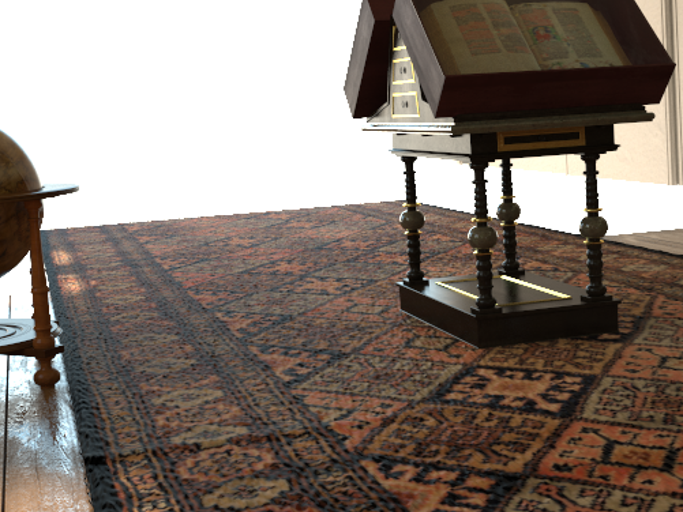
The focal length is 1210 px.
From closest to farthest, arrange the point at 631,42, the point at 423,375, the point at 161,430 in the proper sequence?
the point at 161,430 < the point at 423,375 < the point at 631,42

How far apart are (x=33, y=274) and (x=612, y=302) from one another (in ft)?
9.80

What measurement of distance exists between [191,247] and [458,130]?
613cm

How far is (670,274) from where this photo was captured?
8.20m

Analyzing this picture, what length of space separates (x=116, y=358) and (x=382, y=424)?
7.15ft

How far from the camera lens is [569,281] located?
27.0 ft

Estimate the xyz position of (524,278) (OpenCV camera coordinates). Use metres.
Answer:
(1.11, 0.14, 7.33)

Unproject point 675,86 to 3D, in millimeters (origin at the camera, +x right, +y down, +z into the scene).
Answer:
(4323, -2195, 15461)

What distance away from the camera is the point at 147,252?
11473 mm

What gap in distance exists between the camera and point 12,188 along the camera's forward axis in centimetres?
603

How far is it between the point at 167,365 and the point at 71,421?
97cm

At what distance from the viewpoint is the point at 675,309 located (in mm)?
6958

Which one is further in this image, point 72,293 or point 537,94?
point 72,293

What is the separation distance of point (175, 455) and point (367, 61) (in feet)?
10.2

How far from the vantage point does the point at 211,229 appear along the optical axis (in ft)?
43.6

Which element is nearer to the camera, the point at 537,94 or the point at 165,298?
the point at 537,94

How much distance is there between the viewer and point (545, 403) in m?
5.09

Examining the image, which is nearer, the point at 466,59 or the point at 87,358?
the point at 466,59

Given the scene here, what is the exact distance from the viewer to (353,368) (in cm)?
598

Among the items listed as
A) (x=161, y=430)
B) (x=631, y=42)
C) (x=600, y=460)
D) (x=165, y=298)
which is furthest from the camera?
(x=165, y=298)

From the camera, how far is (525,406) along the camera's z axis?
5037 millimetres

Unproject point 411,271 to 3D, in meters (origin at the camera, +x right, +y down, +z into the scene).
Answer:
(0.43, 0.09, 7.39)

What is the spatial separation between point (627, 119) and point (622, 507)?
112 inches
